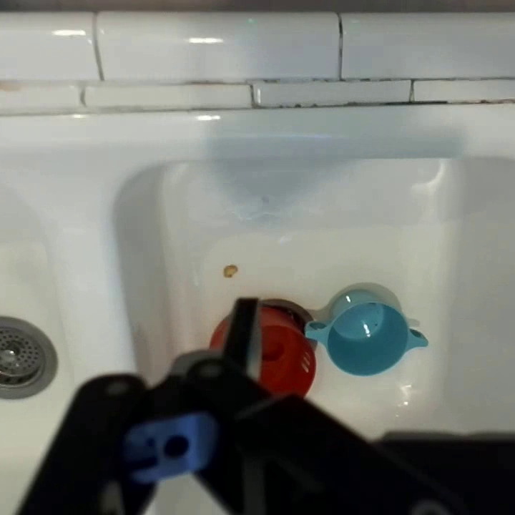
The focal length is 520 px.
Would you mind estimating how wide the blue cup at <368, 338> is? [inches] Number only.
4.0
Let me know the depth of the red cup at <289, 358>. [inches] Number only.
25.6
